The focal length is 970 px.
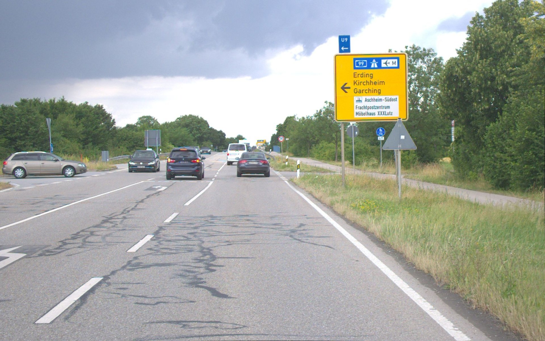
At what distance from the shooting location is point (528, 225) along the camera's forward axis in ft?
48.4

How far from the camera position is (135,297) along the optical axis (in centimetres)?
1001

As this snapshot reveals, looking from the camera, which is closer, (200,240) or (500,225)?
(500,225)

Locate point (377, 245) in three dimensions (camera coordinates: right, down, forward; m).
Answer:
(1.67, 1.22, 15.23)

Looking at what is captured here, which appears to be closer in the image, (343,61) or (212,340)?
(212,340)

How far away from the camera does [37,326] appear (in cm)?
824

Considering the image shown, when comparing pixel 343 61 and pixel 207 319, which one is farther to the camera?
pixel 343 61

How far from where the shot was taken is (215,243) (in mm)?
15752

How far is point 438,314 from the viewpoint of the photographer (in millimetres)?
8974

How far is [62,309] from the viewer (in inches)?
361

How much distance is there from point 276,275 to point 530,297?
3.96m

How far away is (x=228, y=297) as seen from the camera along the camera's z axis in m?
10.0

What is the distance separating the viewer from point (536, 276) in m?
9.71

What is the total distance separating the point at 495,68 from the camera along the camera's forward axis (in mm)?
41191

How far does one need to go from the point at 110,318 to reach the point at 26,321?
0.73 metres

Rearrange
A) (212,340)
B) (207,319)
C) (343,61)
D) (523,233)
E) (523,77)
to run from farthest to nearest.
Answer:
(523,77), (343,61), (523,233), (207,319), (212,340)

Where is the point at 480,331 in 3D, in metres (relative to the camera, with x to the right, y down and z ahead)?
(1.76, 1.37, 8.15)

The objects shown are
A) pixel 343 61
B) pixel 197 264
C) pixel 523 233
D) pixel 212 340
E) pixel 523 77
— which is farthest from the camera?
pixel 523 77

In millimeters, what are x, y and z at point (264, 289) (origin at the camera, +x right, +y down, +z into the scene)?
(-65, 1314, 10483)

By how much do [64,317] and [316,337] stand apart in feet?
7.79

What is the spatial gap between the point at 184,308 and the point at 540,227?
7436mm

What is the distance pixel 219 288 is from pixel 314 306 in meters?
1.47

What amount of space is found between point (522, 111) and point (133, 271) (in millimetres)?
26724
